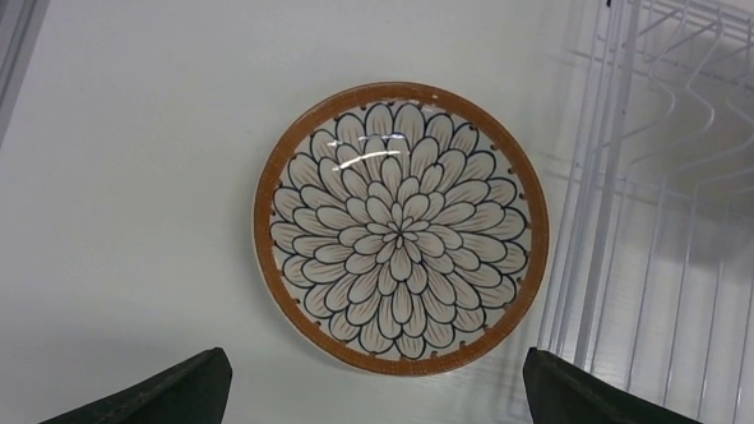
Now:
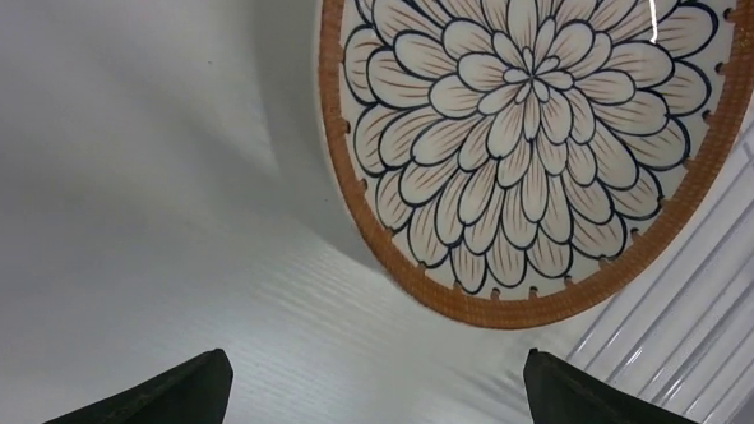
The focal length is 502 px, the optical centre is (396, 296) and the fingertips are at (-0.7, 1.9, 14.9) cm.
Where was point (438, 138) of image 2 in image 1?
[361, 286]
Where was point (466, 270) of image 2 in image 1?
[409, 347]
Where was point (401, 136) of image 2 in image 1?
[338, 294]
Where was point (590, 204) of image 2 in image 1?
[484, 278]
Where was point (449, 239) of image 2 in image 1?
[393, 335]
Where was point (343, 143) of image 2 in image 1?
[296, 308]
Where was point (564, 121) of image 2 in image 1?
[437, 243]
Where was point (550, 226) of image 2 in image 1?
[463, 302]
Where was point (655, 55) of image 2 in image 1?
[473, 185]
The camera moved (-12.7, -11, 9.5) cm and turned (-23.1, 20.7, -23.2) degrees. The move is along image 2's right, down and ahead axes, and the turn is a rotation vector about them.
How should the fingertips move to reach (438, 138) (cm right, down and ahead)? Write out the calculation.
Same point in image 1: (361, 286)
Lens distortion: small
With the camera's turn undone = (361, 286) rotated by (23.1, -20.7, 23.2) degrees = (209, 3)
Parallax in x = 209 - 438 = -229 px
Pixels from centre = 209 - 396 = -187 px
Depth = (focal length * move right - pixels from centre * move ahead) / parallax = (502 * (-12.7) - (-187) * 9.5) / (-229) = (-6375.4 - (-1776.5)) / (-229) = -4598.9 / (-229) = 20.1 cm
Right of the camera = (x - centre x) * depth / focal length = (438 - 396) * 20.1 / 502 = 1.7 cm
Down from the camera = (y - centre y) * depth / focal length = (138 - 296) * 20.1 / 502 = -6.3 cm
From the fingertips = (right, down, depth) - fingertips = (1.7, -6.3, 20.1) - (-0.7, 1.9, 14.9) = (2.4, -8.2, 5.2) cm
Is that point where the fingertips would close? no
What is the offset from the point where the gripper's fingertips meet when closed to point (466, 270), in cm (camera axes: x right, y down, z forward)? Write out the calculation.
Same point in image 1: (409, 347)
Lens distortion: small
With the camera's turn undone = (409, 347) rotated by (23.1, -20.7, 23.2) degrees = (241, 101)
Parallax in x = 241 - 466 = -225 px
Pixels from centre = 241 - 396 = -155 px
Depth = (focal length * move right - pixels from centre * move ahead) / parallax = (502 * (-12.7) - (-155) * 9.5) / (-225) = (-6375.4 - (-1472.5)) / (-225) = -4902.9 / (-225) = 21.8 cm
Right of the camera = (x - centre x) * depth / focal length = (466 - 396) * 21.8 / 502 = 3.0 cm
Down from the camera = (y - centre y) * depth / focal length = (270 - 296) * 21.8 / 502 = -1.1 cm
From the fingertips = (right, down, depth) - fingertips = (3.0, -1.1, 21.8) - (-0.7, 1.9, 14.9) = (3.7, -3.0, 6.9) cm
Is that point where the fingertips would close? no
